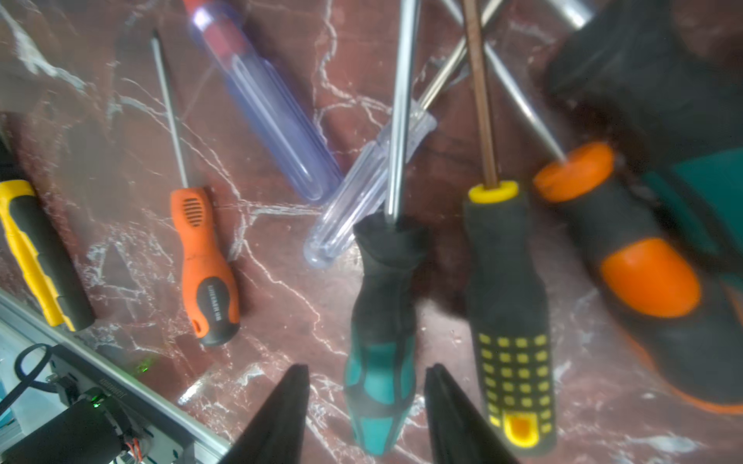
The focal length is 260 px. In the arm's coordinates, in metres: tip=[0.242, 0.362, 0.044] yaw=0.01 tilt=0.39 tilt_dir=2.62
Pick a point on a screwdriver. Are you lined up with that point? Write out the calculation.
Screwdriver: pixel (210, 287)
Spot straight below the gripper: (369, 371)
Offset right in the picture ~ -0.097 m
Offset up in the picture ~ 0.008 m
Picture right, in the arm's axes = (cos(yaw), sin(yaw)) = (cos(0.01), sin(0.01)) = (1.000, 0.010)
Picture up, in the arm's axes = (-sin(yaw), cos(yaw)) = (-0.010, 1.000)
Move = offset right * picture right + offset up * picture up = -0.097 * (1.000, 0.010) + 0.008 * (-0.010, 1.000) = (-0.097, 0.007) m
Target = tip + move = (0.242, 0.362) + (-0.097, 0.007) = (0.145, 0.369) m
Length of the move = sqrt((-0.097)**2 + 0.007**2) = 0.097 m
Lined up (within 0.02 m)? 0.097 >= 0.02, so no
